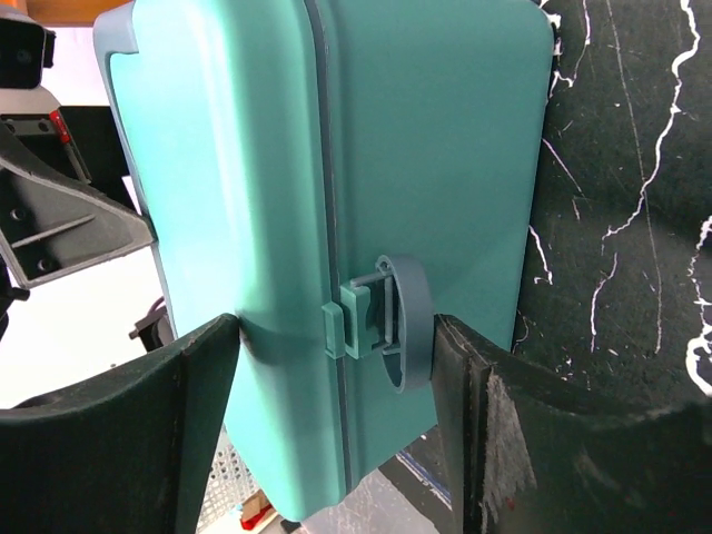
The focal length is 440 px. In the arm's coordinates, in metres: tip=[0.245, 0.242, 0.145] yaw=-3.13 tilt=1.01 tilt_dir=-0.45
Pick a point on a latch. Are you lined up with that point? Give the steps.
Latch: pixel (384, 316)
Going straight down, the gripper lands at: (445, 275)
Error right in the picture ~ 0.009 m (measured parallel to the ground, though from here the point appears left of the landing spot)
Error up in the picture ~ 0.001 m
Picture right, in the arm's axes = (cos(yaw), sin(yaw)) = (cos(-3.13), sin(-3.13)) = (-1.000, -0.012)
Picture up, in the arm's axes = (-sin(yaw), cos(yaw)) = (0.012, -1.000)
Move = error right * picture right + error up * picture up = 0.009 * (-1.000, -0.012) + 0.001 * (0.012, -1.000) = (-0.009, -0.001) m
New position = tip + move = (0.245, 0.242) + (-0.009, -0.001) = (0.236, 0.241) m
Length of the move = sqrt((-0.009)**2 + (-0.001)**2) = 0.009 m
Lined up (within 0.02 m)? 0.009 < 0.02, so yes
